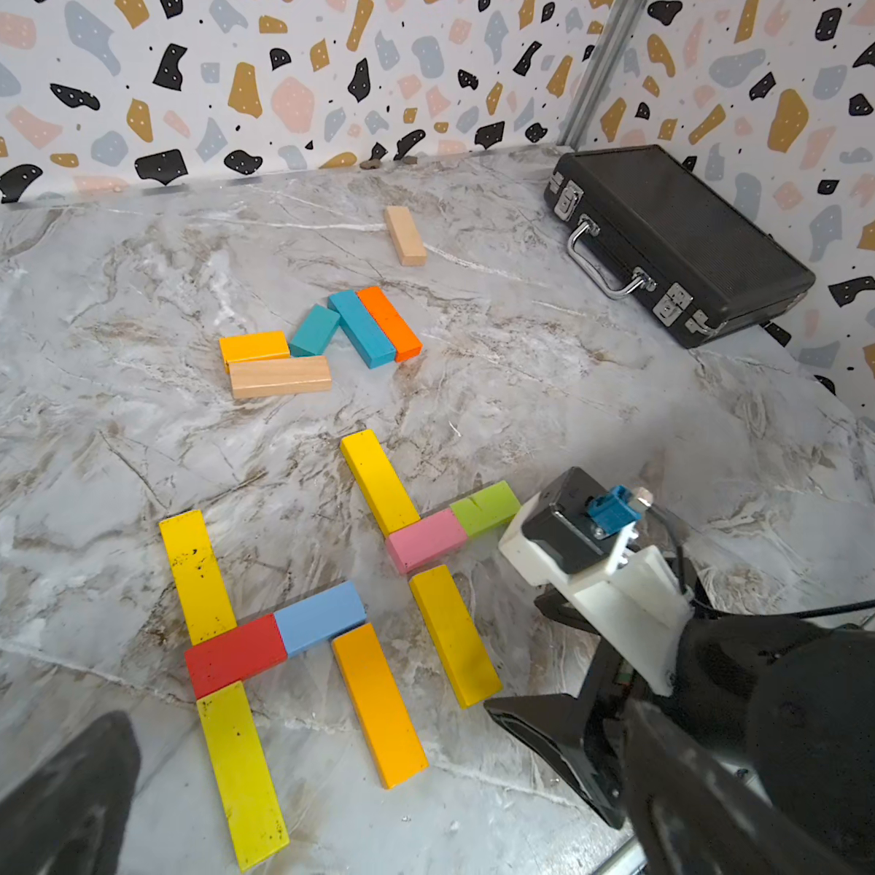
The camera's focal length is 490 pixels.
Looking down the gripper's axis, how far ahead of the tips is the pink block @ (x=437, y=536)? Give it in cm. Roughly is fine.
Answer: 26 centimeters ahead.
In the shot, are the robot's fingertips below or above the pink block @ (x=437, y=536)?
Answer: In the shot, the robot's fingertips are below the pink block @ (x=437, y=536).
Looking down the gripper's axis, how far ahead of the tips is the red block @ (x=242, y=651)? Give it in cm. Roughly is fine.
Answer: 17 centimeters ahead.
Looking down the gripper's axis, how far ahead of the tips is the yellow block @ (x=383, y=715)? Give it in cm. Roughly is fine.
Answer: 15 centimeters ahead.
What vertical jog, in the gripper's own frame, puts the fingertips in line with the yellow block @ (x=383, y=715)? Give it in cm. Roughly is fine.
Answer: Move 19 centimeters down.
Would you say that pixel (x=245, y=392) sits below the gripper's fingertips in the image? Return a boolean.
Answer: False.
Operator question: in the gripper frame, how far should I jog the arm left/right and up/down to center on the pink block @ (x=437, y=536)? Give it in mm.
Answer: It's 48 millimeters to the right and 141 millimeters down.
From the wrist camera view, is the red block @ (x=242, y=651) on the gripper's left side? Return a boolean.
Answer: true
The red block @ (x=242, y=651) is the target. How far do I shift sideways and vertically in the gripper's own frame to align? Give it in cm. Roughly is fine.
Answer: In the tool frame, pointing the fingers straight at the red block @ (x=242, y=651) calls for a shift of 9 centimeters to the left and 16 centimeters down.
